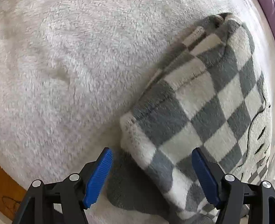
The range from the camera to the white fluffy blanket at x=71, y=46 is 13.9 centimeters.
The grey-and-white checked fleece garment at x=197, y=108 appears at a camera distance of 17.3 centimeters.
Measured point to point, the white fluffy blanket at x=71, y=46 and the spot at x=255, y=34 are 49.1 centimeters apart.
